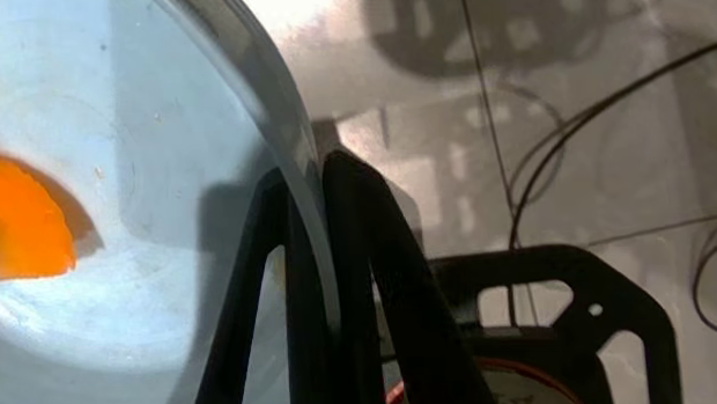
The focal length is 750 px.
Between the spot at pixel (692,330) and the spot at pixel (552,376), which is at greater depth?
Between the spot at pixel (692,330) and the spot at pixel (552,376), the object deeper in the scene is the spot at pixel (692,330).
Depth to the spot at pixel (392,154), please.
The estimated depth of the spot at pixel (392,154) from the camera is 30.4 in.
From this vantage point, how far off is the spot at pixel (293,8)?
The estimated depth of the spot at pixel (293,8) from the camera is 28.8 in.
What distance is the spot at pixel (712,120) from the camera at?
The spot at pixel (712,120) lies at roughly 30.1 in from the camera.
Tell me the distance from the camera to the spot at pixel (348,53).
The scene depth at the spot at pixel (348,53) is 29.2 in.
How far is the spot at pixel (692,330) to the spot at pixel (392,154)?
The segment joining the spot at pixel (692,330) and the spot at pixel (392,154) has a length of 14.7 in.
